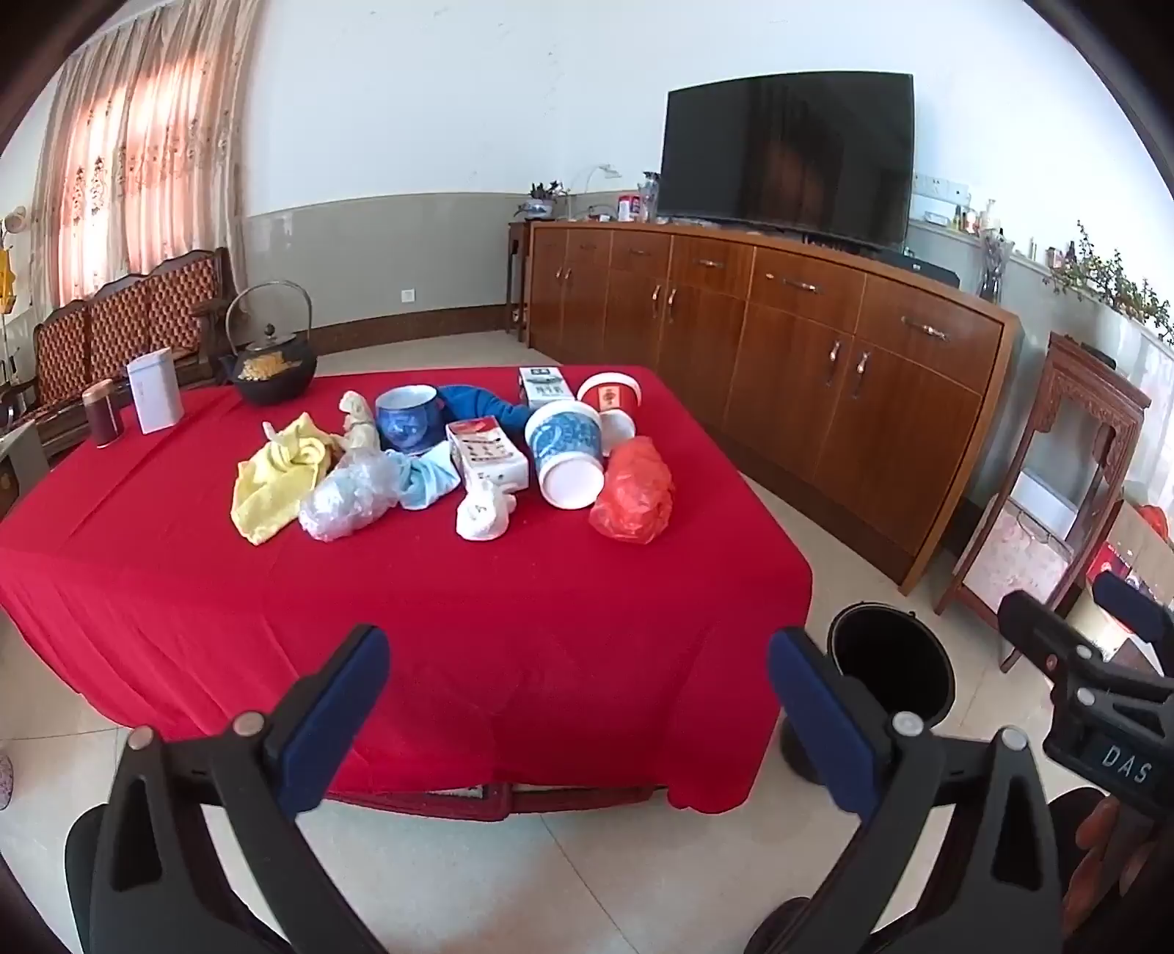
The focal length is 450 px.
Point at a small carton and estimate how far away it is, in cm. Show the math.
Location: (483, 452)
Endpoints: (455, 462), (519, 450)
Size in pixels = √((519 − 455)² + (462 − 450)²) = 65 px
Real size ≈ 5.8 cm
Depth = focal length × real size ÷ size in pixels = 450 × 5.8 ÷ 65 = 40.2 cm
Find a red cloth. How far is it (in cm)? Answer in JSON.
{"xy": [556, 654], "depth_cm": 32.8}
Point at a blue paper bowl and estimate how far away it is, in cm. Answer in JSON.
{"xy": [409, 422], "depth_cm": 44.1}
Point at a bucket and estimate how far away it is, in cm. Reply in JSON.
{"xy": [878, 643], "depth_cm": 60.4}
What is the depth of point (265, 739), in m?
0.061
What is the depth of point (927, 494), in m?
0.860
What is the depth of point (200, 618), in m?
0.271
